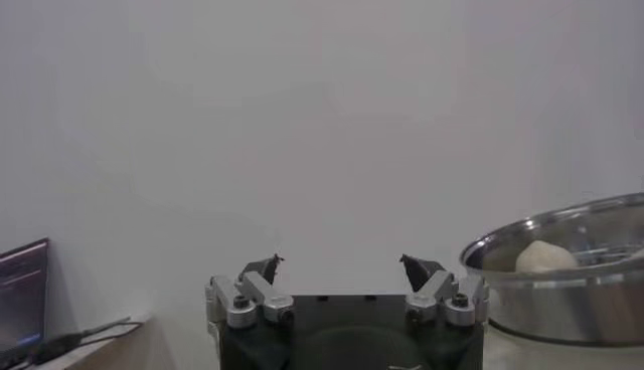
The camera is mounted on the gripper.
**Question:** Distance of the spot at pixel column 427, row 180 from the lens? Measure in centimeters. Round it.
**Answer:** It's about 71 cm away.

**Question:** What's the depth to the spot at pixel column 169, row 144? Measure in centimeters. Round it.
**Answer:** It's about 73 cm away.

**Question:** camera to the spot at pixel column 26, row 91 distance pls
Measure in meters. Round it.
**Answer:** 0.76 m, roughly.

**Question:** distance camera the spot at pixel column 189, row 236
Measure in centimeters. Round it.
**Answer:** That's 73 cm.

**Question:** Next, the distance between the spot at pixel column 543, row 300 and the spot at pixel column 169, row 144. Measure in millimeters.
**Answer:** The distance is about 723 mm.

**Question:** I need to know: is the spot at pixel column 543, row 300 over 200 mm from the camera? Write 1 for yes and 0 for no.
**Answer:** 1

